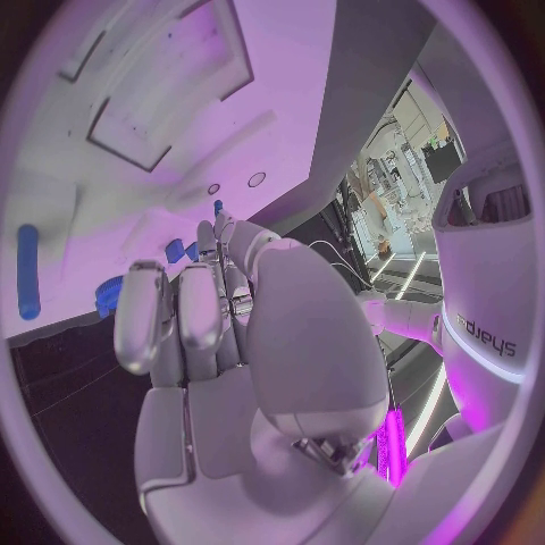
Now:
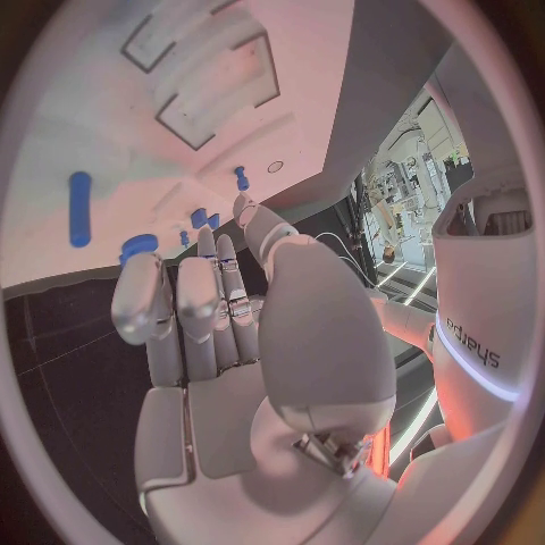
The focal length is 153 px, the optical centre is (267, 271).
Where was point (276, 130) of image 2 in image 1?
[254, 134]
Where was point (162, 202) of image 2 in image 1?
[130, 239]
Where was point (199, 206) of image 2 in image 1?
[173, 236]
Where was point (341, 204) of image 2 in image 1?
[328, 210]
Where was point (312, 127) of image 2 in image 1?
[296, 127]
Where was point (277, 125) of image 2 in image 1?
[255, 128]
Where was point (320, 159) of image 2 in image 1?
[306, 164]
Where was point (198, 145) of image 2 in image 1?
[152, 165]
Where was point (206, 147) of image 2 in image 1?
[165, 166]
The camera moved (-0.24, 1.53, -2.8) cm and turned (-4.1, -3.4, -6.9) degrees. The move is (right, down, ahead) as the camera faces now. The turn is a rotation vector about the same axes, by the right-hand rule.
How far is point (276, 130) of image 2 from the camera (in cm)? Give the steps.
Match in image 1: (254, 134)
Lens distortion: too large to triangulate
Depth by eye ≈ 12.6 cm
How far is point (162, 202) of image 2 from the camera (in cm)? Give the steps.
Match in image 1: (130, 239)
Lens distortion: too large to triangulate
Depth by eye ≈ 14.9 cm
